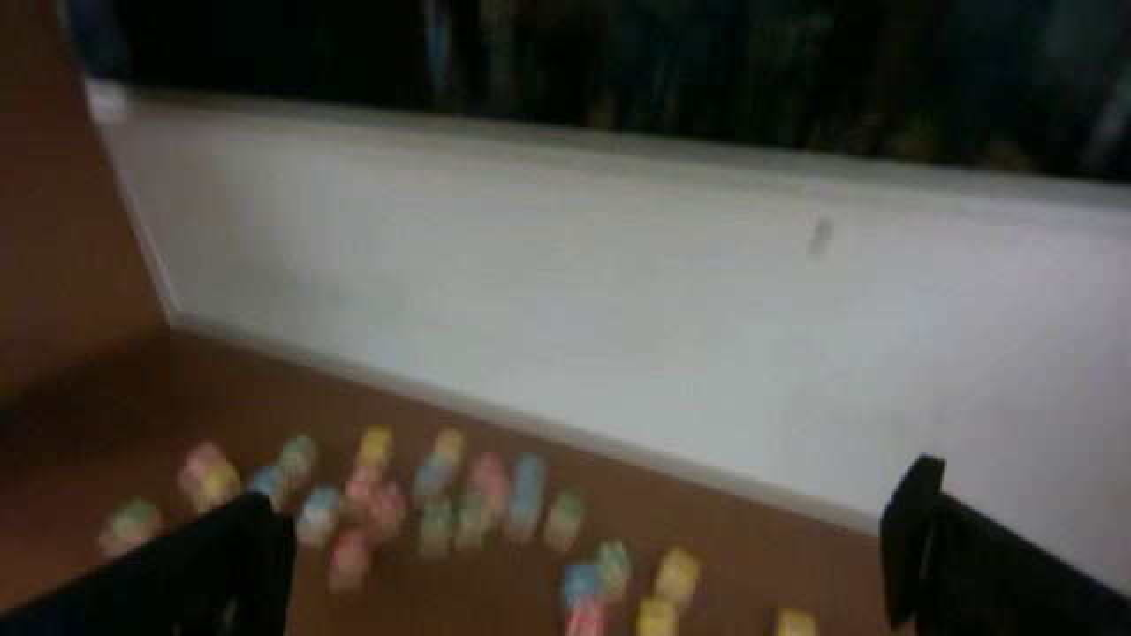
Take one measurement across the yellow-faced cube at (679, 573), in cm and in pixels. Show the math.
Real size ~ 4.6 cm
Edges: (667, 597), (689, 555)
Apparent size = sqrt((689 - 667)**2 + (597 - 555)**2) = 47 px
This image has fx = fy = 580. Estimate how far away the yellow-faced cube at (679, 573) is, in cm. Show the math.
Depth = focal length * real size / apparent size = 580 * 4.6 / 47 = 56.8 cm
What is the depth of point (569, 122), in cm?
65.5
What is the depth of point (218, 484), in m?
0.655
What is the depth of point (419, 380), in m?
0.883
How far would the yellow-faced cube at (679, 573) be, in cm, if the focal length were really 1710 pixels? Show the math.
Depth = focal length * real size / apparent size = 1710 * 4.6 / 47 = 167.4 cm
